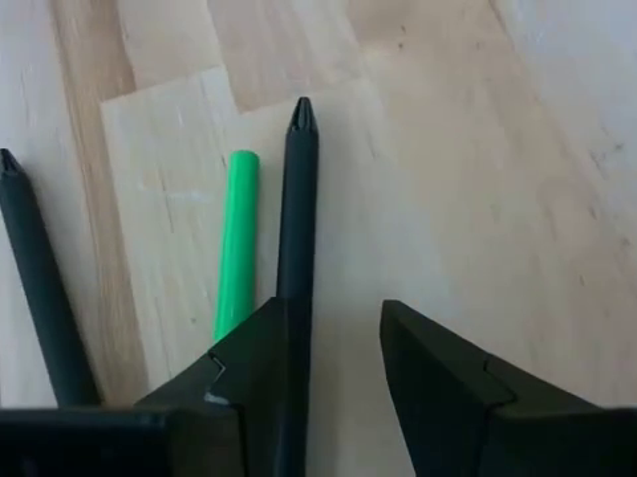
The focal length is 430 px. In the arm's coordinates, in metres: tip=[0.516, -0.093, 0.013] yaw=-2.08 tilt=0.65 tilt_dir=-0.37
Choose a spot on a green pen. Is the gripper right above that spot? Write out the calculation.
Green pen: pixel (236, 239)
Spot straight below the gripper: (335, 317)
Error right in the image: about -0.024 m
Error up in the image: about 0.018 m
Image right, in the arm's axes = (cos(yaw), sin(yaw)) = (cos(-2.08), sin(-2.08)) = (-0.487, -0.873)
Image up, in the arm's axes = (-sin(yaw), cos(yaw)) = (0.873, -0.487)
Move = error right * image right + error up * image up = -0.024 * (-0.487, -0.873) + 0.018 * (0.873, -0.487) = (0.027, 0.012) m
Goal = tip + move = (0.516, -0.093) + (0.027, 0.012) = (0.543, -0.081) m
Length of the move = sqrt(0.027^2 + 0.012^2) = 0.030 m
Lined up (within 0.02 m)? 0.030 >= 0.02, so no
